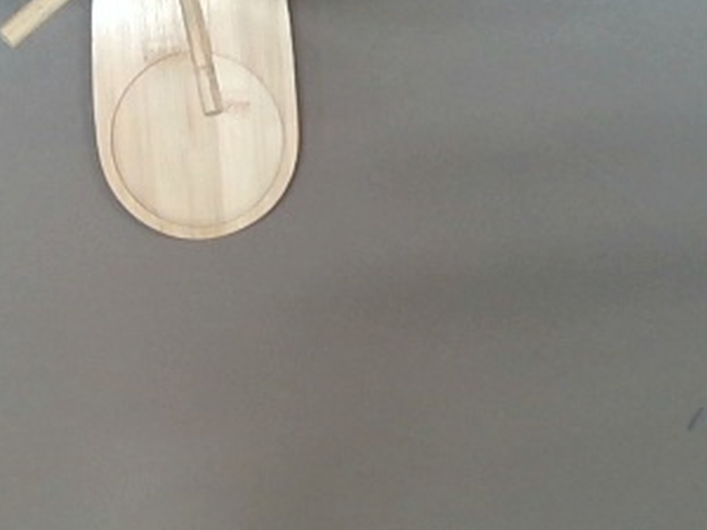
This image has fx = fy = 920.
proximity winner the rack located at x=194, y=24 vs the spot at pixel x=632, y=514:
The rack located at x=194, y=24.
the spot at pixel x=255, y=250–the rack located at x=194, y=24 distance:
21 cm.
the spot at pixel x=672, y=67 z distance from camera:
66 cm.
distance camera to the spot at pixel x=632, y=189:
68 cm.
the spot at pixel x=27, y=488 depth from viewpoint:
66 cm.
the spot at pixel x=255, y=250 distance from viewpoint:
65 cm.
the spot at pixel x=632, y=189 ↔ the spot at pixel x=97, y=175 distance:
38 cm.
